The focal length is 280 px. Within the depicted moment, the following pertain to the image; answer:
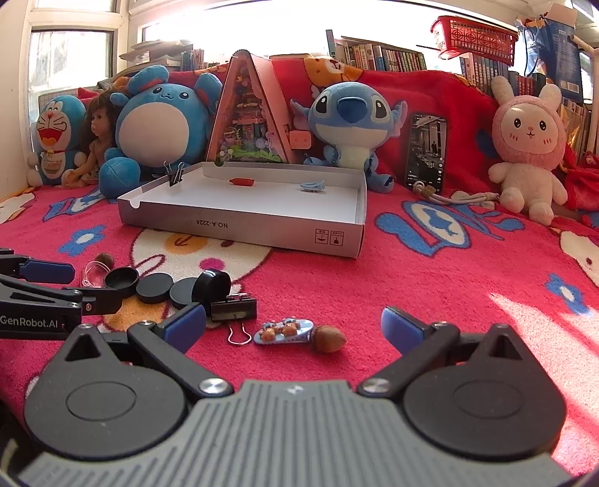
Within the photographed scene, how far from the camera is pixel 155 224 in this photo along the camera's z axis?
0.301 metres

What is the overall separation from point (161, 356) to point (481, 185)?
1.858 ft

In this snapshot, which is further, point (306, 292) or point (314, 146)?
point (314, 146)

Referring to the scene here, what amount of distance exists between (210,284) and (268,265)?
80 mm

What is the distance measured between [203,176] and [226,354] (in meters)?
0.410

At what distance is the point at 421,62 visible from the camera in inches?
19.24

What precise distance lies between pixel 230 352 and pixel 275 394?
12.4 centimetres

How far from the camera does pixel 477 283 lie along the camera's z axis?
0.221 meters

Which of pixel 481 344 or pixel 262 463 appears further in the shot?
pixel 481 344

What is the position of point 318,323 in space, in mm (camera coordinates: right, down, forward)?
(15, 60, 190)

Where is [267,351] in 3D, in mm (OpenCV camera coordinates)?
(-19, 72, 168)

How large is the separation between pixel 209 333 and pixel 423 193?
15.15 inches

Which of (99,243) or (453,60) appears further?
(453,60)

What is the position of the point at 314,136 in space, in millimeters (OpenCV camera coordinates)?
(33, -184, 479)

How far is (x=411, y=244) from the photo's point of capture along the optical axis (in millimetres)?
288

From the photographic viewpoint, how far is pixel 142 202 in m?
0.289

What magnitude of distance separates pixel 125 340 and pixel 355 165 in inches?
17.03

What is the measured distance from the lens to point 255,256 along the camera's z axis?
0.861ft

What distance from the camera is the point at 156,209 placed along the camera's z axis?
0.290 m

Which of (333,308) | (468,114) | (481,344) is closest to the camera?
(481,344)

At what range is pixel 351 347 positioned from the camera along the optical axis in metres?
0.171

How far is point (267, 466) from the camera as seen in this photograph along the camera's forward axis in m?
0.034

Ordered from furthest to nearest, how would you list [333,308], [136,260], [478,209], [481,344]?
[478,209], [136,260], [333,308], [481,344]
